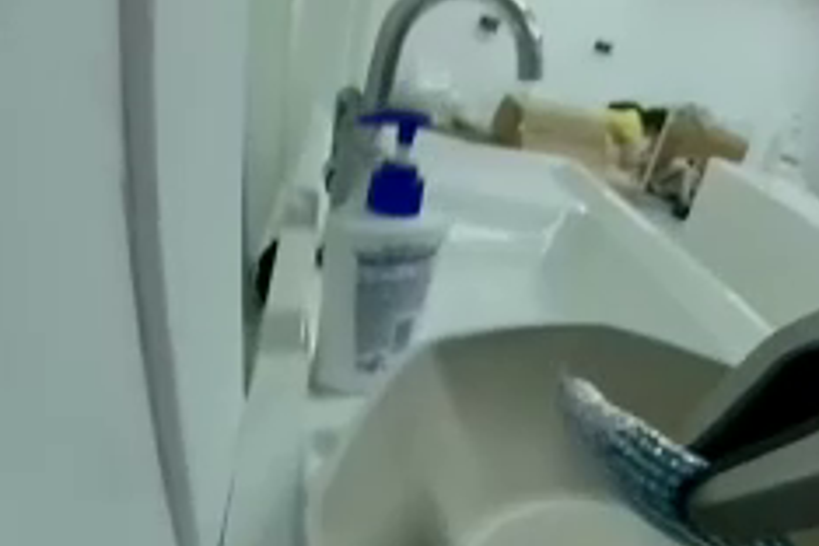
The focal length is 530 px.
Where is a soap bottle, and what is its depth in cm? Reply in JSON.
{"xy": [376, 267], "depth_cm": 28.2}
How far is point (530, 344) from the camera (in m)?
0.304
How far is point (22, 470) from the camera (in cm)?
6.3
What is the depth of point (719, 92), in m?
4.117
